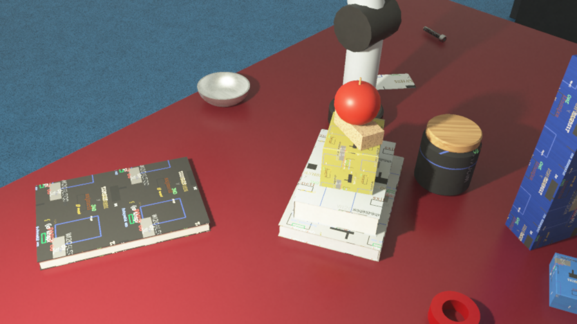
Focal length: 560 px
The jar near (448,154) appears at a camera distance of 31.8 inches.
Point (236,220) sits 31.7 inches from the camera.
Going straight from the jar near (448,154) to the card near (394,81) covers 13.6 inches.
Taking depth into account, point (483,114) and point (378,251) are 17.1 inches apart.
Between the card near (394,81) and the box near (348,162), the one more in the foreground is the box.
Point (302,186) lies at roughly 30.8 inches from the camera.
